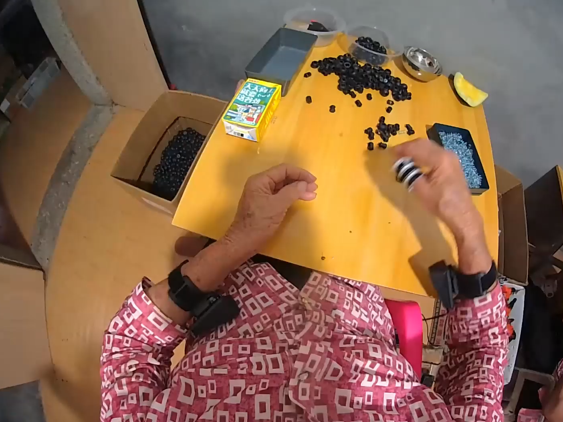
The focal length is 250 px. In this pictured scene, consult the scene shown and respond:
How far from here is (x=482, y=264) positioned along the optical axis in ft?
0.728

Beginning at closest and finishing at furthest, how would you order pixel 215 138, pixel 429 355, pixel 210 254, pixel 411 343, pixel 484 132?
pixel 210 254
pixel 411 343
pixel 215 138
pixel 484 132
pixel 429 355

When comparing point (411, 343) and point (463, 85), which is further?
point (463, 85)

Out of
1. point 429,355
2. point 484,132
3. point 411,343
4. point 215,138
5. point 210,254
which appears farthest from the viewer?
point 429,355

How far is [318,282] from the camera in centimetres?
32.2

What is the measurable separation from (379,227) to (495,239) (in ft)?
0.907

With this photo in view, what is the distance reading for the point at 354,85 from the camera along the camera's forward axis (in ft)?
1.463

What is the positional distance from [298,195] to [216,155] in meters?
0.158

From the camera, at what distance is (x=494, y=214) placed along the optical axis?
375mm

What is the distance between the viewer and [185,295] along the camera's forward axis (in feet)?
0.873

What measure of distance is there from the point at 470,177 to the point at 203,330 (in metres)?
0.548

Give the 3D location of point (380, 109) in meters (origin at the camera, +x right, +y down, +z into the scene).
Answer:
(0.191, -0.206, 0.434)

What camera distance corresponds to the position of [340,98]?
0.436 metres

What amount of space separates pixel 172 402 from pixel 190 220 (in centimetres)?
24.6

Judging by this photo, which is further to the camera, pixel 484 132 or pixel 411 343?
pixel 484 132

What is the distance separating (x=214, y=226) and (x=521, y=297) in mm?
1025

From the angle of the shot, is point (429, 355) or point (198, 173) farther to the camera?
point (429, 355)

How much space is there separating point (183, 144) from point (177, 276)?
2.513ft

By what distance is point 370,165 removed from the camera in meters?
0.390

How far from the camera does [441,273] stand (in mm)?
274

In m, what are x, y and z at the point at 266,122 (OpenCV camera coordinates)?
(-0.028, -0.149, 0.400)

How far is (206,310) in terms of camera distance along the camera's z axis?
28.2cm

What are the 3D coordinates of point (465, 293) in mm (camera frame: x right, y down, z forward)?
(239, 107, 245)
